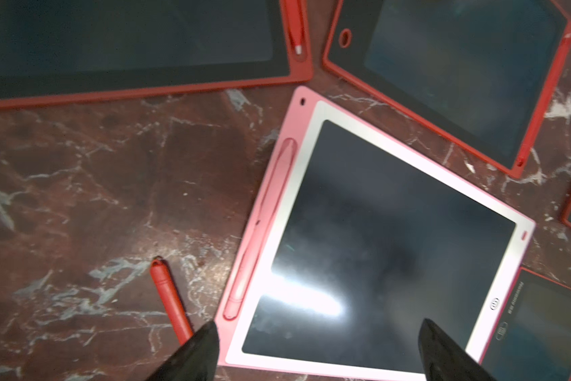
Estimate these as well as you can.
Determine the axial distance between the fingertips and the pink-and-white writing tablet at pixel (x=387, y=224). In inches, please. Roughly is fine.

4 inches

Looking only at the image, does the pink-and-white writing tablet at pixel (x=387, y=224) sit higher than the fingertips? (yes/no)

yes

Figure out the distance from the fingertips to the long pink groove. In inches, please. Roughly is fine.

3 inches

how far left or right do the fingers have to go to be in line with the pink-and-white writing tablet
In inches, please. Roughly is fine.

right by 2 inches

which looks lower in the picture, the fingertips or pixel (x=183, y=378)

pixel (x=183, y=378)

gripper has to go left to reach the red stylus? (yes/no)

yes

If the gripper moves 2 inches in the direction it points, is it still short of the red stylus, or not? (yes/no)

no

